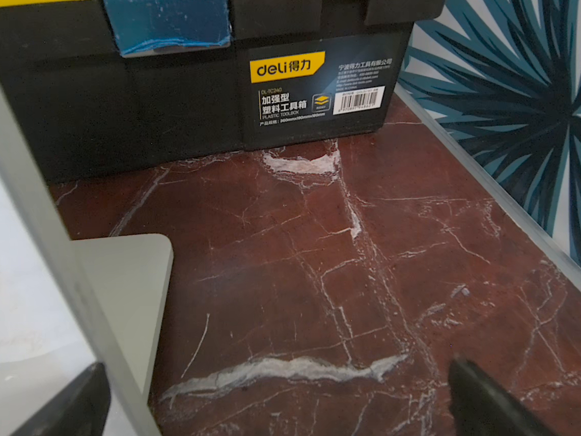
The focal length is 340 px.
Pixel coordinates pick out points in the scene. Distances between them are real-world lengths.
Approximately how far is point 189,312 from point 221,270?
0.03 metres

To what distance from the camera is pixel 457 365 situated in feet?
0.33

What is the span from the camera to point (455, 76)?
359 mm

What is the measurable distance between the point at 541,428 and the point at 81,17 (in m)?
0.23

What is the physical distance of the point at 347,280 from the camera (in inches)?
8.92

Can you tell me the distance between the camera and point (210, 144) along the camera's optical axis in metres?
0.27

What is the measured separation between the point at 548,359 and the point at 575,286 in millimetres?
57

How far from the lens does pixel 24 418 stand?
10.8 centimetres

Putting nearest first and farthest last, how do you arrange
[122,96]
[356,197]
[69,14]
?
[69,14] → [122,96] → [356,197]

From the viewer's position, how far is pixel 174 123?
246 mm

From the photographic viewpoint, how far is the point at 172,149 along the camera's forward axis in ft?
0.87

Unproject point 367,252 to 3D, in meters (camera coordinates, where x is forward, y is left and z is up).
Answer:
(0.240, -0.052, -0.021)

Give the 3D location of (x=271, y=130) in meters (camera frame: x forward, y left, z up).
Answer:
(0.275, 0.016, 0.068)

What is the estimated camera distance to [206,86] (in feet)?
0.75

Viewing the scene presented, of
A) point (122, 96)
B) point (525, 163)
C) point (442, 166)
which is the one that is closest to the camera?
point (122, 96)

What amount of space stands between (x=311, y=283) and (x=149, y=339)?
0.323 ft

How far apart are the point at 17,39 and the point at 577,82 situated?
0.37 metres

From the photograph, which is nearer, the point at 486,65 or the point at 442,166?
the point at 442,166

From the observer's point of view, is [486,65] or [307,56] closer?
[307,56]

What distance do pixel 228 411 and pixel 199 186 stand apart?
15.0 centimetres

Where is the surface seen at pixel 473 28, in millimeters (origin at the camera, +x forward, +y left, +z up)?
(322, -175, 171)

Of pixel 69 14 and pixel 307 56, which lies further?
pixel 307 56

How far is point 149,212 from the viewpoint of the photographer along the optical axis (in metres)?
0.25
